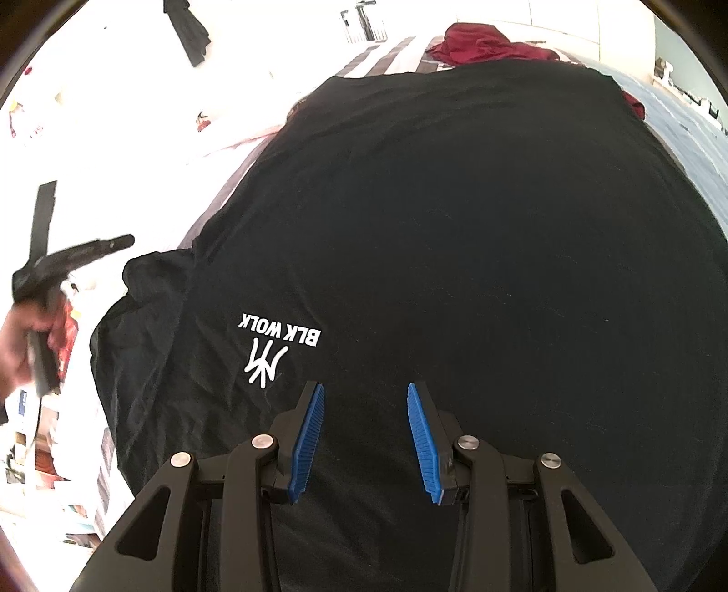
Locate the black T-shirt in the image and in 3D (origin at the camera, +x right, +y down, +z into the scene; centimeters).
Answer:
(455, 227), at (6.4, -6.3, 18.9)

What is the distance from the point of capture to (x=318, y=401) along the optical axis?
0.355 ft

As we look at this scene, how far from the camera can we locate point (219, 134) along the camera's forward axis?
0.415 metres

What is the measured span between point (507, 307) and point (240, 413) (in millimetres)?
186

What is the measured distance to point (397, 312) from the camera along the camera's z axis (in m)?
0.173

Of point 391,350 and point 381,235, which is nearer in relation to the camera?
point 391,350

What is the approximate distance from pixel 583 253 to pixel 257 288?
0.249 m

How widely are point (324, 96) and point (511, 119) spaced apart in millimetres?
335

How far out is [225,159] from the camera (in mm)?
379

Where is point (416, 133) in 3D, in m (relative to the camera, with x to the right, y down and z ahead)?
(0.055, -0.197, 0.258)

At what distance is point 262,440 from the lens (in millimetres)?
78

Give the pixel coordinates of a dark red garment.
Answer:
(482,43)

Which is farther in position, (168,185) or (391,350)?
(168,185)

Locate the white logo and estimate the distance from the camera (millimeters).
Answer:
(277, 345), 187 millimeters

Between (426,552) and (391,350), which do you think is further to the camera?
(391,350)

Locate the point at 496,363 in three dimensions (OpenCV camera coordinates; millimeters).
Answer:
(71, 26, 140)

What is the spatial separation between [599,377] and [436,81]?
466 mm

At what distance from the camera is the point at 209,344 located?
0.206 metres

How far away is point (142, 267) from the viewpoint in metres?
0.302

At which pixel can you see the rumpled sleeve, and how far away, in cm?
(150,283), 27.5 cm

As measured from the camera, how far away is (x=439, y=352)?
0.154 meters
